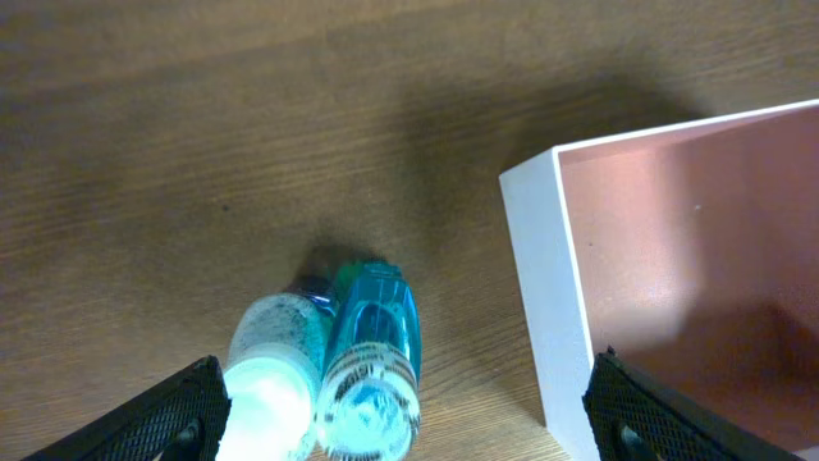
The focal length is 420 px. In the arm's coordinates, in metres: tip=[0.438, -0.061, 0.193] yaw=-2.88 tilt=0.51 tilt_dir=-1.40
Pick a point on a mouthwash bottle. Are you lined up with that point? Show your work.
Mouthwash bottle: pixel (367, 416)
Spot straight below the gripper: (399, 331)
Offset right in the picture ≈ -0.010 m
Offset up in the picture ≈ -0.018 m
Picture right, in the arm's axes = (cos(yaw), sin(yaw)) = (cos(-2.88), sin(-2.88)) = (-0.966, -0.259)
Picture up, in the arm's axes = (-sin(yaw), cos(yaw)) = (0.259, -0.966)
Move = offset right * picture right + offset up * picture up = -0.010 * (-0.966, -0.259) + (-0.018) * (0.259, -0.966) = (0.005, 0.020) m
Goal = tip + move = (0.438, -0.061) + (0.005, 0.020) = (0.443, -0.041) m
Length of the move = sqrt(0.005^2 + 0.020^2) = 0.021 m
Lined up (within 0.02 m)? 0.021 >= 0.02, so no
